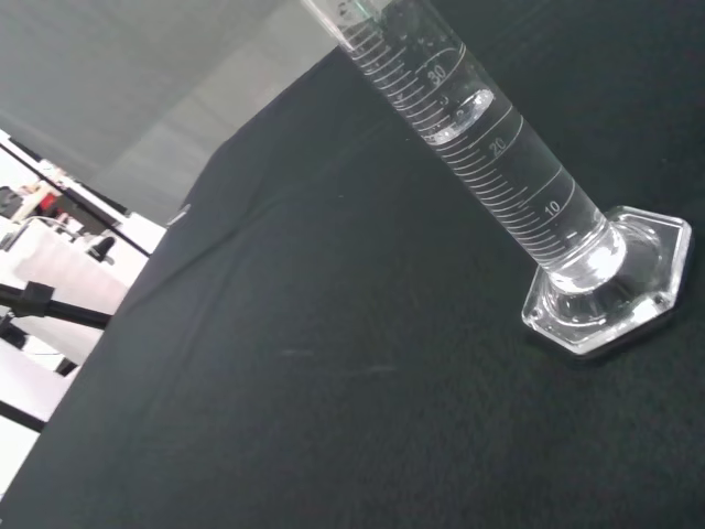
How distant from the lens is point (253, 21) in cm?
120.5

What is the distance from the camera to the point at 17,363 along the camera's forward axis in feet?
8.54

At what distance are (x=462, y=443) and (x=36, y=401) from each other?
2.57m

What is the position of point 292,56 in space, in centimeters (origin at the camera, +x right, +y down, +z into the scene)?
(-11.4, -37.9, 122.4)

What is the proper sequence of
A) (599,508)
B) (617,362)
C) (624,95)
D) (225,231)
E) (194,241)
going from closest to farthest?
(599,508) < (617,362) < (624,95) < (225,231) < (194,241)

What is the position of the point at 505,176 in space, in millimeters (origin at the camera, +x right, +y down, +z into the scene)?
(44, -26, 200)

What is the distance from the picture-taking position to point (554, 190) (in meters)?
0.20

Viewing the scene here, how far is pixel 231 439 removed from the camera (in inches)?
14.24

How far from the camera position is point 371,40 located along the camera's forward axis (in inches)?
7.09

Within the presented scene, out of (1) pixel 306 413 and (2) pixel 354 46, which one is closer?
(2) pixel 354 46

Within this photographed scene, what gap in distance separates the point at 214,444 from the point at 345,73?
455mm

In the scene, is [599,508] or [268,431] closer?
[599,508]

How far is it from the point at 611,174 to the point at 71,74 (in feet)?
4.58

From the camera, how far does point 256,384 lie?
38.3cm

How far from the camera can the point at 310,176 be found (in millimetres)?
566

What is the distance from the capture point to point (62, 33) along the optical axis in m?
1.37

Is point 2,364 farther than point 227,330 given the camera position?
Yes

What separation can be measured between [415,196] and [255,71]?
3.174ft

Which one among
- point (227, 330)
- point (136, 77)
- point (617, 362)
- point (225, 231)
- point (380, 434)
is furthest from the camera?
point (136, 77)

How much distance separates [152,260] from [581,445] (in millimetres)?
678

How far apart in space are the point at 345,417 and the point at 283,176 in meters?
0.36

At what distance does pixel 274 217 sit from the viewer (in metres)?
0.56

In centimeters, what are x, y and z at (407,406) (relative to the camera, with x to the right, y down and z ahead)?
(2.1, 5.6, 27.0)
